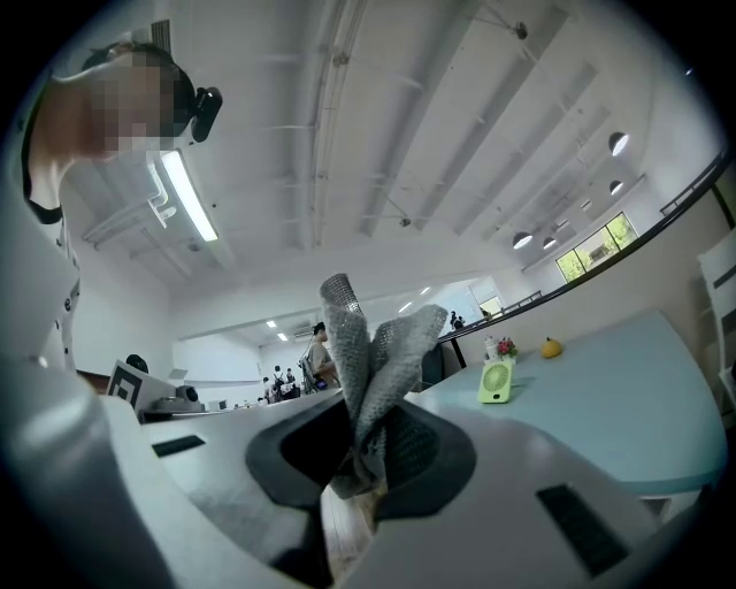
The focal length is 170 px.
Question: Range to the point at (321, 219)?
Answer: 2.51 m

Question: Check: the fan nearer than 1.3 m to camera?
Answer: yes

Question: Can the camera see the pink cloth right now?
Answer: no

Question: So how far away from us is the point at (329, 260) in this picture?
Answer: 3.17 m

